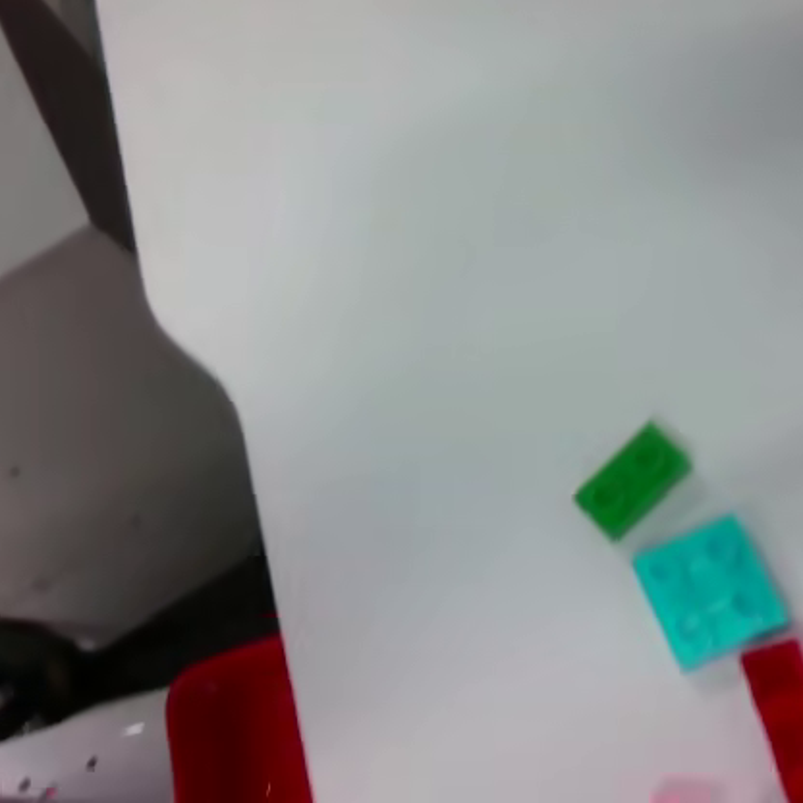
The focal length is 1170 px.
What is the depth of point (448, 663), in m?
0.328
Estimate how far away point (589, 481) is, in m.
0.328
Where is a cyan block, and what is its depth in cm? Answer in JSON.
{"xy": [709, 593], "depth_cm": 30.8}
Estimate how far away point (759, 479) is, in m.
0.326
